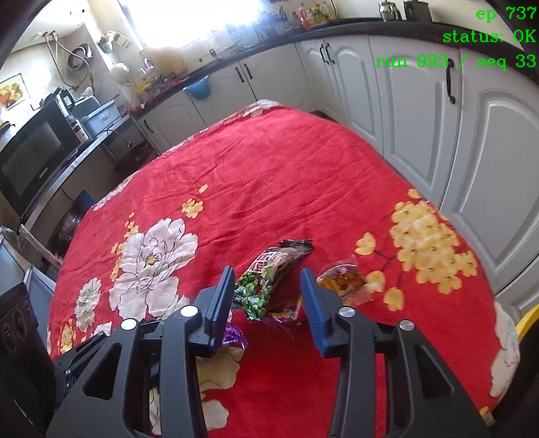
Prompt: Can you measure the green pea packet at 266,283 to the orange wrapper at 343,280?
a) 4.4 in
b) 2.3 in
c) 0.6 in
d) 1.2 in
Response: b)

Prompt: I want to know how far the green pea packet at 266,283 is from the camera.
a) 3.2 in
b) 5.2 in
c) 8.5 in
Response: b)

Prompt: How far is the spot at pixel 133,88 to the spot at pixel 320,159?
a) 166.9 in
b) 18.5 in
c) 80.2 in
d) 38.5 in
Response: c)

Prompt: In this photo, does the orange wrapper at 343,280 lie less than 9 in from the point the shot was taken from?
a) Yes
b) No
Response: a)

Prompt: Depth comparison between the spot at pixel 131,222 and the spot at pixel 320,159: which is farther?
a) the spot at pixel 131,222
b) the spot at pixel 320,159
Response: a)

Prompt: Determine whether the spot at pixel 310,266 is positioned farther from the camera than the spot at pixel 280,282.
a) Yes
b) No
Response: a)

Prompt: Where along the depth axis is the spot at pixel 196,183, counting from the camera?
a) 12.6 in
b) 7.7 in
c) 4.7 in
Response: a)

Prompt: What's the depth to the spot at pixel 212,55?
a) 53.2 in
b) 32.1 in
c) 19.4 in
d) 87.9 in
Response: a)

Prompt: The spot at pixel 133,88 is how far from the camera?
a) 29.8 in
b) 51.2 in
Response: b)

